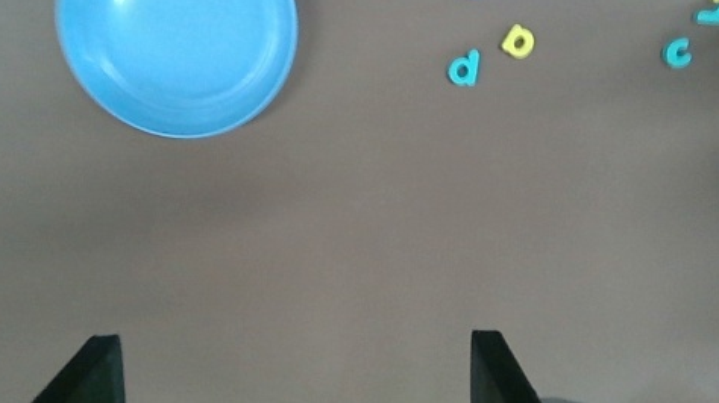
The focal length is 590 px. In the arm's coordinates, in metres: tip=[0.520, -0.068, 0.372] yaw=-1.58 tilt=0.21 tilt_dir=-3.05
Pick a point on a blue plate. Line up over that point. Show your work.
Blue plate: pixel (178, 23)
Where the gripper would land: (315, 65)
Error right in the image ≈ -0.116 m
Error up in the image ≈ 0.042 m
Image right, in the arm's axes = (cos(yaw), sin(yaw)) = (cos(-1.58), sin(-1.58)) = (-0.009, -1.000)
Image up, in the arm's axes = (-sin(yaw), cos(yaw)) = (1.000, -0.009)
Move = error right × image right + error up × image up = -0.116 × (-0.009, -1.000) + 0.042 × (1.000, -0.009) = (0.043, 0.116) m
New position = tip + move = (0.520, -0.068) + (0.043, 0.116) = (0.563, 0.048) m
Length of the move = √(0.043² + 0.116²) = 0.124 m
Already lined up (within 0.02 m)? 0.124 ≥ 0.02, so no
